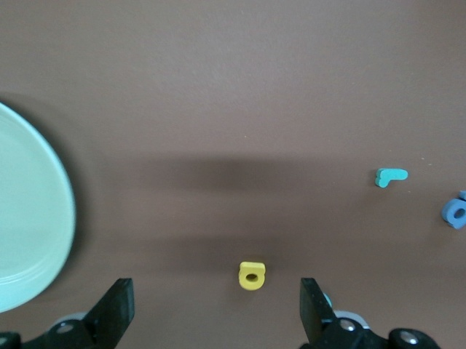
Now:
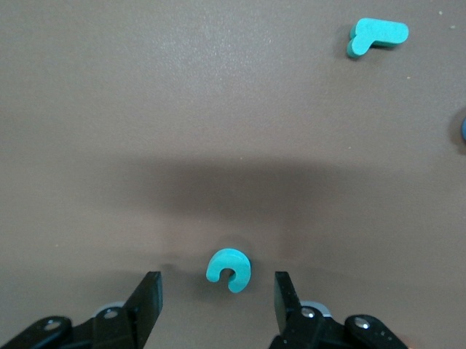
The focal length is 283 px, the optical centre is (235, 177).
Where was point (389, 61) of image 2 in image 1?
[398, 185]
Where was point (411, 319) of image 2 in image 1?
[424, 320]
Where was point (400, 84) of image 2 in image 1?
[405, 195]
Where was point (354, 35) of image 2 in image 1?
[380, 178]
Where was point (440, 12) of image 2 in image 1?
[423, 158]
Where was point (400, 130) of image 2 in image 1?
[407, 218]
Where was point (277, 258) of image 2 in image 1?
[343, 294]
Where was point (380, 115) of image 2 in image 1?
[395, 212]
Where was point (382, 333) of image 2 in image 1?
on the gripper
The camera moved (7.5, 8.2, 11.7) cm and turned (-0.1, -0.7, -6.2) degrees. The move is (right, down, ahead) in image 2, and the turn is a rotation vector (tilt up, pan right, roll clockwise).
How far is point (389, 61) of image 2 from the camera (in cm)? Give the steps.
Same point in image 1: (398, 185)
Lens distortion: small
Without the rotation = (398, 185) rotated by (0.1, 0.7, 6.2) degrees = (401, 202)
Shift in y = 202 − 61 = 141 px
Pixels from centre = 202 − 177 = 25 px
Depth = (focal length × move down − pixels from centre × move ahead) ÷ shift = (283 × 8.2 − 25 × 11.7) ÷ 141 = (2320.6 − 292.5) ÷ 141 = 2028.1 ÷ 141 = 14.4 cm
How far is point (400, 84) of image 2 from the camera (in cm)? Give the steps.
Same point in image 1: (405, 195)
Lens distortion: small
Without the rotation = (405, 195) rotated by (0.1, 0.7, 6.2) degrees = (407, 213)
Shift in y = 213 − 84 = 129 px
Pixels from centre = 213 − 177 = 36 px
Depth = (focal length × move down − pixels from centre × move ahead) ÷ shift = (283 × 8.2 − 36 × 11.7) ÷ 129 = (2320.6 − 421.2) ÷ 129 = 1899.4 ÷ 129 = 14.7 cm
